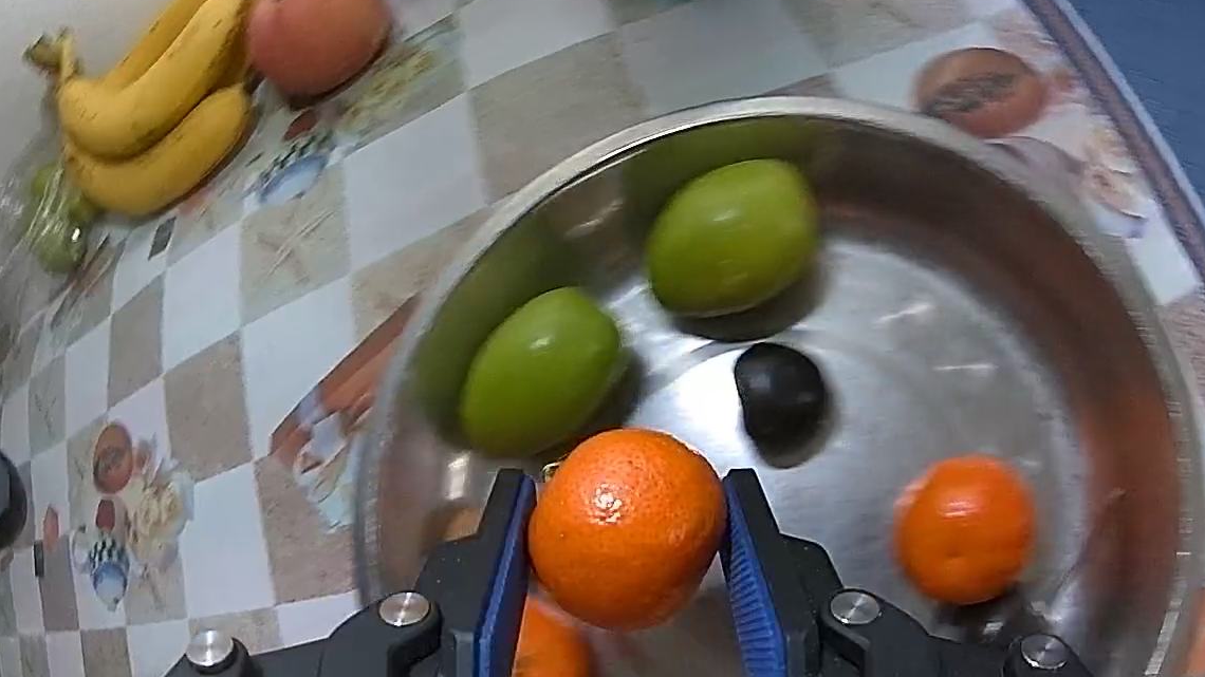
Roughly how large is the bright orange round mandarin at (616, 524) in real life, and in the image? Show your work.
True size ≈ 2.9 cm
Edges: (544, 488), (705, 568)
Apparent size = √((705 - 544)² + (568 - 488)²) = 180 px
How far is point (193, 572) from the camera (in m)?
0.230
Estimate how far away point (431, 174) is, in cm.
24.6
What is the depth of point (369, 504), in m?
0.175
